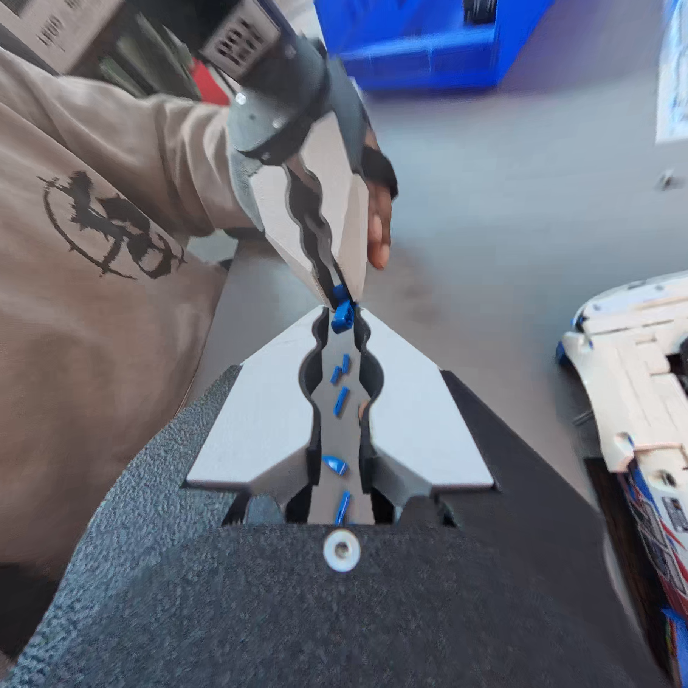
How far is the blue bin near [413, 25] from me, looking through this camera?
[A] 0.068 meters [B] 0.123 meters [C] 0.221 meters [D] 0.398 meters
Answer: [D] 0.398 meters
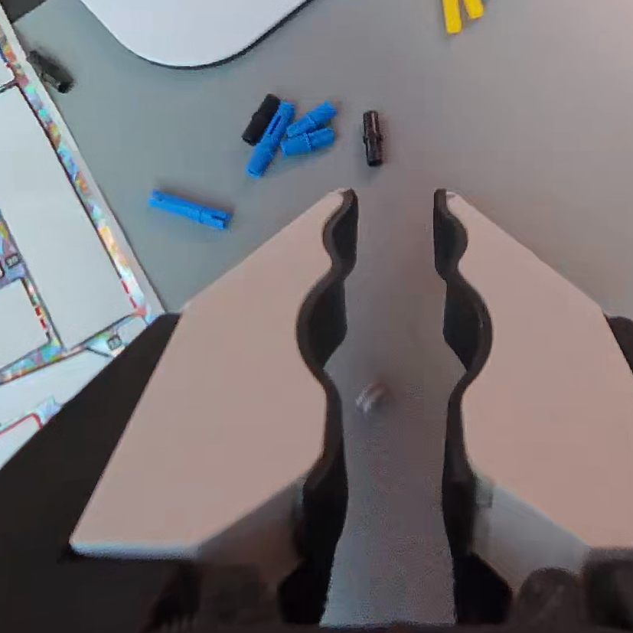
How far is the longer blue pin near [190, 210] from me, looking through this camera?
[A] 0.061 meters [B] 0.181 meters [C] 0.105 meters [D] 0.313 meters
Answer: [B] 0.181 meters
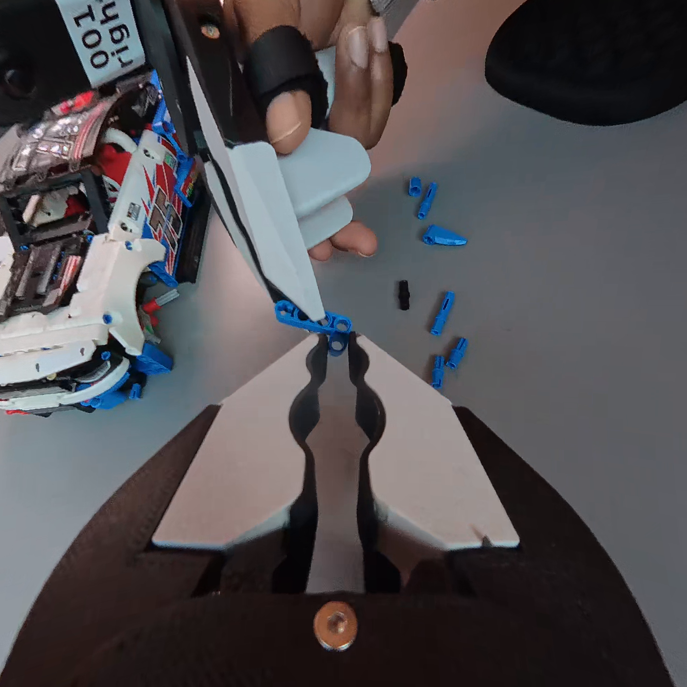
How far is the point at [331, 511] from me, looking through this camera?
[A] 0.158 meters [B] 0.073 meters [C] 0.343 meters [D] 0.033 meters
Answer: [A] 0.158 meters
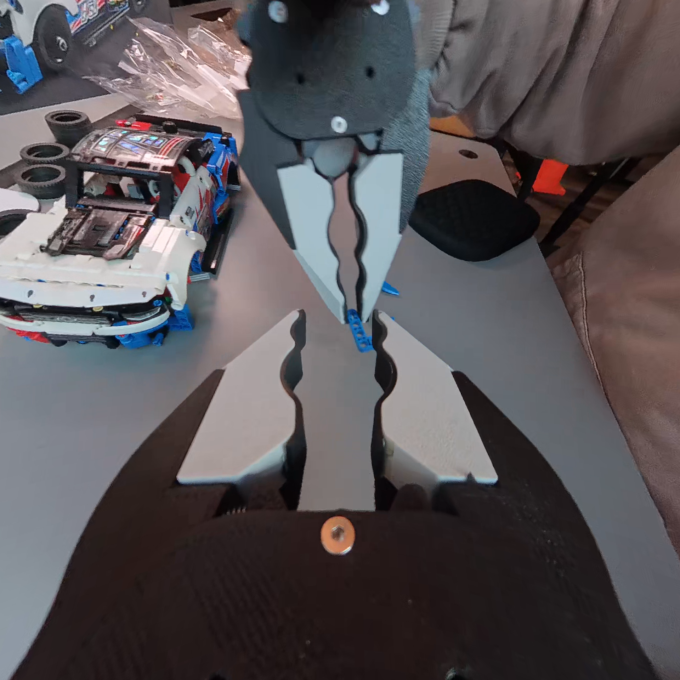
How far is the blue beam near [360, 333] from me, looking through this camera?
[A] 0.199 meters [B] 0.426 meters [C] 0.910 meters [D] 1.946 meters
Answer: [A] 0.199 meters
